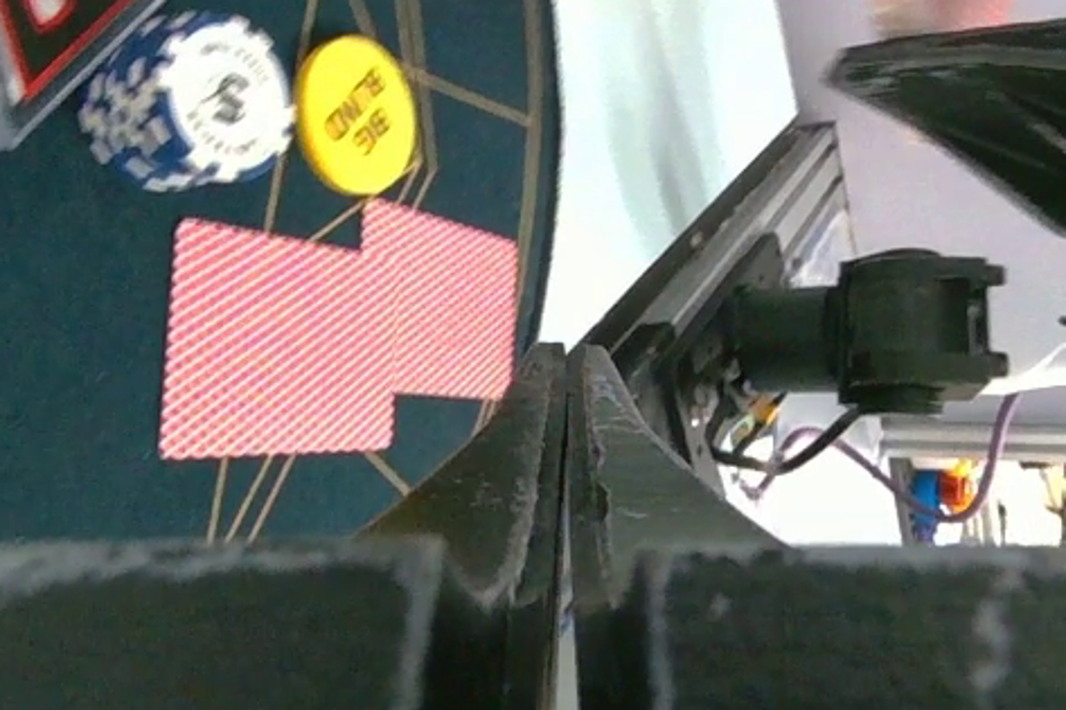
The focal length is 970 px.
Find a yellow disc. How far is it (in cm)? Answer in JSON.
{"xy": [352, 89], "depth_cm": 31.2}
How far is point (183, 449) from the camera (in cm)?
25.4
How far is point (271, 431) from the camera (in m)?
0.28
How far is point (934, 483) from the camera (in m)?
0.96
